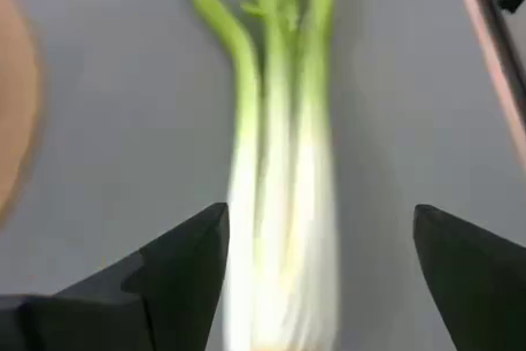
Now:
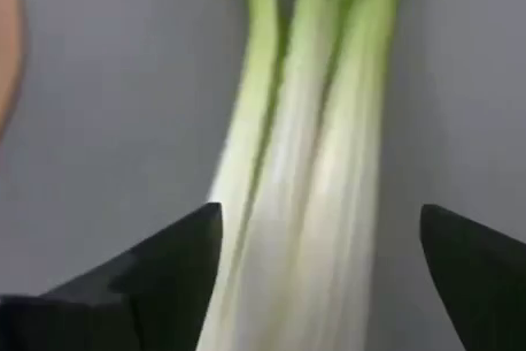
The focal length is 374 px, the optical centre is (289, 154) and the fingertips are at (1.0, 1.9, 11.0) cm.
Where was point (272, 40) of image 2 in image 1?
[254, 83]
